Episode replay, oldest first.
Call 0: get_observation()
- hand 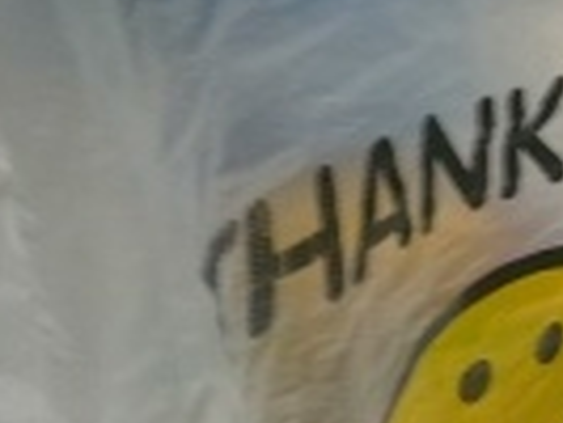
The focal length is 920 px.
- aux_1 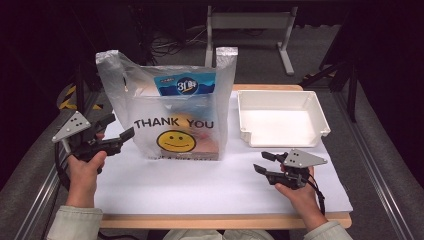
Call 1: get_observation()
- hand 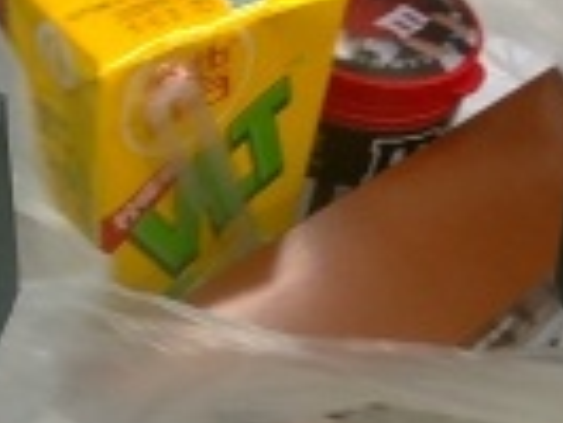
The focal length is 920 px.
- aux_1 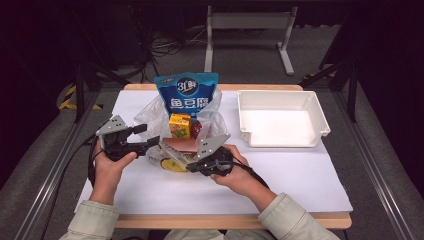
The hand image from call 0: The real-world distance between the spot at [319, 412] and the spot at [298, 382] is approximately 0.01 m.
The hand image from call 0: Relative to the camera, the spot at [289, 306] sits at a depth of 0.18 m.
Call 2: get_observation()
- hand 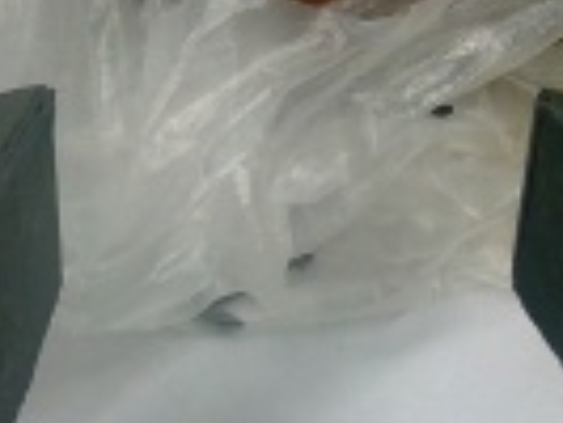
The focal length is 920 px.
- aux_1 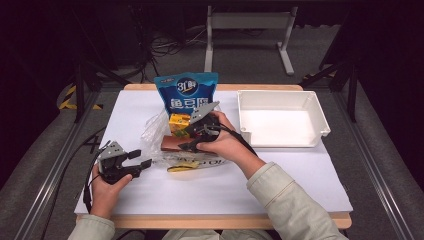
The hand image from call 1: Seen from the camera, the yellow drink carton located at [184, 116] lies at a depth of 0.19 m.
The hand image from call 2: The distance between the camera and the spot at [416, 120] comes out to 0.15 m.
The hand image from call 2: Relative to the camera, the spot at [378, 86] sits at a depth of 0.14 m.
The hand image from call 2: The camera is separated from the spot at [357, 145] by 0.14 m.
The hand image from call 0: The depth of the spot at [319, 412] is 0.20 m.
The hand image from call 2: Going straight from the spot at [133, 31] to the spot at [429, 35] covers 0.05 m.
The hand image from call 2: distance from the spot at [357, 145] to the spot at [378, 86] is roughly 0.01 m
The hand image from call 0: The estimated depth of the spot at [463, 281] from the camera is 0.21 m.
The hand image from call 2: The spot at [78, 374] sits 0.15 m from the camera.
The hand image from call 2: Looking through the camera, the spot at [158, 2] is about 0.15 m away.
